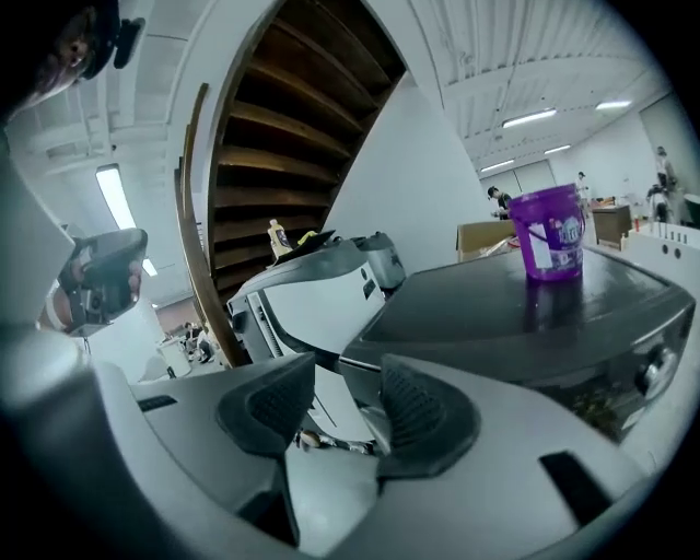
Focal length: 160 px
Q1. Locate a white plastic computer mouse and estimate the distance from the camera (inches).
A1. No white plastic computer mouse in view.

